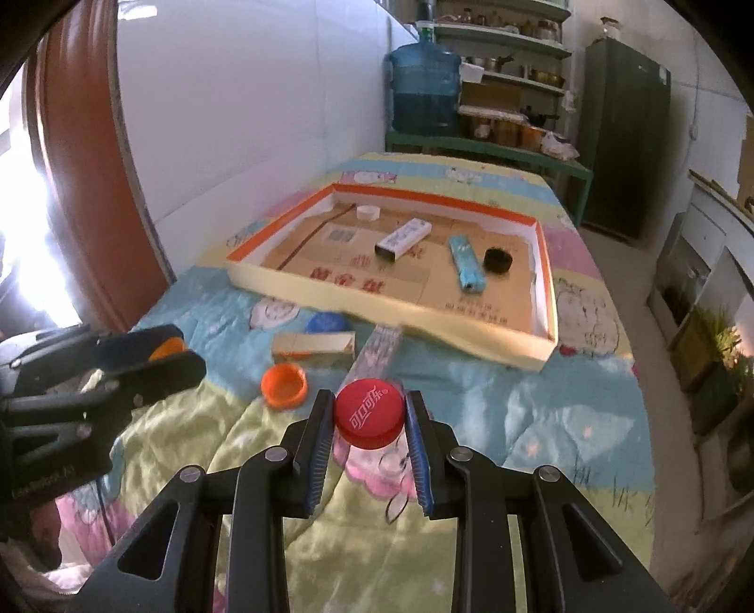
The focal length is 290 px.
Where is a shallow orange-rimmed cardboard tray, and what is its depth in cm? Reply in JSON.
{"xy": [391, 307], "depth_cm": 20.8}
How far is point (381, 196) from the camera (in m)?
0.388
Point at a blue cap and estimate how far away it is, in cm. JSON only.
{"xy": [325, 323], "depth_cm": 21.9}
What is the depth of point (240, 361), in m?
0.209
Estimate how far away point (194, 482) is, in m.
0.060
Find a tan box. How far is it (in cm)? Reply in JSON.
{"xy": [314, 349], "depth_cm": 19.7}
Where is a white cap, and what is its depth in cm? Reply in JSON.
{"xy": [368, 212], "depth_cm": 35.7}
